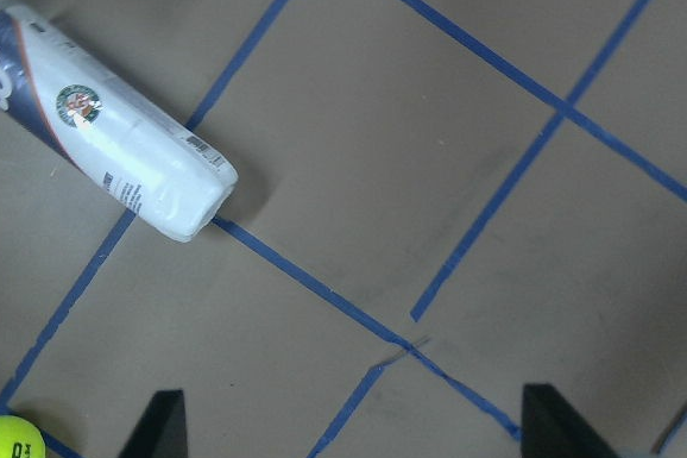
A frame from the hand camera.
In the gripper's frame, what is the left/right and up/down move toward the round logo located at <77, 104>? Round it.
18 centimeters left, then 10 centimeters up
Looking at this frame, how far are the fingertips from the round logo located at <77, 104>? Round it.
31 centimeters
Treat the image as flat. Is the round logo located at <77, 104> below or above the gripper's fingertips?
above
